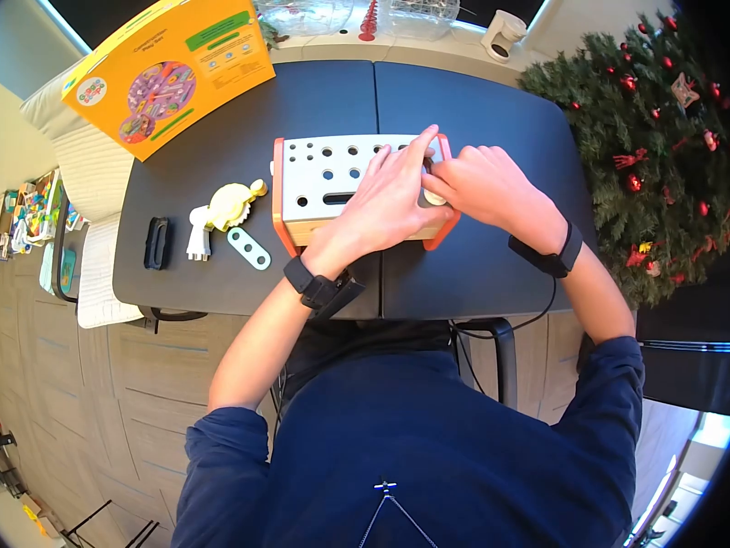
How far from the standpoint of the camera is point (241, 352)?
27.1 cm

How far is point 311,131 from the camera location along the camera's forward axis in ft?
1.664

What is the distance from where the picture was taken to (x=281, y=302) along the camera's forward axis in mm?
277

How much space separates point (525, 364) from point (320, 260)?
4.650 ft

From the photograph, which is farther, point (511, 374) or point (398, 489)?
point (511, 374)

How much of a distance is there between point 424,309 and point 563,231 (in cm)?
30.9

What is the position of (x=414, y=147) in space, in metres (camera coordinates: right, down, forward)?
(0.058, -0.139, 0.286)

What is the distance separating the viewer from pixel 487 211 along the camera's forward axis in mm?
265

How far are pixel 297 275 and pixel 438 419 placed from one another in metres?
0.267

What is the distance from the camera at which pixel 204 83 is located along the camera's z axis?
0.419m

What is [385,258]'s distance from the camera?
1.647ft

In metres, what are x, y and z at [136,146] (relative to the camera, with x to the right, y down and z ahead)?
(-0.514, -0.294, 0.430)

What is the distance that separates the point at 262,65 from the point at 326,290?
21.63 inches

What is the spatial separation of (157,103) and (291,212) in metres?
0.424

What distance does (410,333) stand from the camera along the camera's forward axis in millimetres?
600

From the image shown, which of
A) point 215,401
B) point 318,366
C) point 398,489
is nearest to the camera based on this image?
point 398,489

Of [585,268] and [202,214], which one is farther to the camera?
[202,214]

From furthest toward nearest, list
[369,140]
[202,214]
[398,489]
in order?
[202,214], [369,140], [398,489]

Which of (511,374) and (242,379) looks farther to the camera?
(511,374)

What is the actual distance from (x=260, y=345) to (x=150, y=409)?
141.9cm

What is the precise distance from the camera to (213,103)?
48.2 cm

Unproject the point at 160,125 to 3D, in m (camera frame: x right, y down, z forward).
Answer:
(-0.442, -0.330, 0.429)

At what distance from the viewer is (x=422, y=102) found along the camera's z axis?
1.751ft
